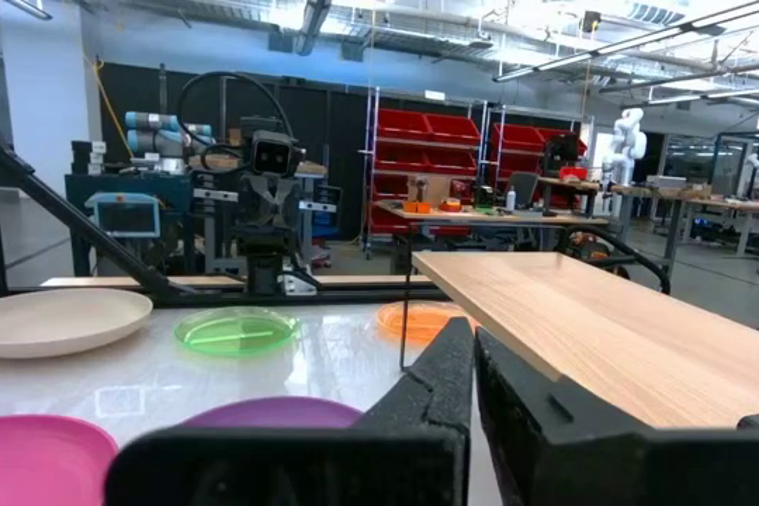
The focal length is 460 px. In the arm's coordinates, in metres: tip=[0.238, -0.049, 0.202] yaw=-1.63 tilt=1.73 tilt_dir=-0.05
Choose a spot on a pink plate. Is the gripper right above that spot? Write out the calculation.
Pink plate: pixel (42, 454)
Going straight down, the gripper lands: below the picture
Gap right in the picture ≈ -0.273 m
Gap up in the picture ≈ 0.192 m
Picture right, in the arm's axes = (cos(yaw), sin(yaw)) = (cos(-1.63), sin(-1.63)) = (-0.059, -0.998)
Picture up, in the arm's axes = (-sin(yaw), cos(yaw)) = (0.998, -0.059)
Move = gap right × picture right + gap up × picture up = -0.273 × (-0.059, -0.998) + 0.192 × (0.998, -0.059) = (0.208, 0.261) m
New position = tip + move = (0.238, -0.049) + (0.208, 0.261) = (0.446, 0.212) m
Length of the move = √(0.208² + 0.261²) = 0.334 m
Lined up (within 0.02 m)? 0.334 ≥ 0.02, so no
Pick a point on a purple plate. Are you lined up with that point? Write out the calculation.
Purple plate: pixel (273, 412)
Going straight down, the gripper lands: below the picture
Gap right in the picture ≈ -0.124 m
Gap up in the picture ≈ 0.253 m
Picture right, in the arm's axes = (cos(yaw), sin(yaw)) = (cos(-1.63), sin(-1.63)) = (-0.059, -0.998)
Picture up, in the arm's axes = (-sin(yaw), cos(yaw)) = (0.998, -0.059)
Move = gap right × picture right + gap up × picture up = -0.124 × (-0.059, -0.998) + 0.253 × (0.998, -0.059) = (0.260, 0.109) m
New position = tip + move = (0.238, -0.049) + (0.260, 0.109) = (0.498, 0.060) m
Length of the move = √(0.260² + 0.109²) = 0.282 m
Lined up (within 0.02 m)? 0.282 ≥ 0.02, so no
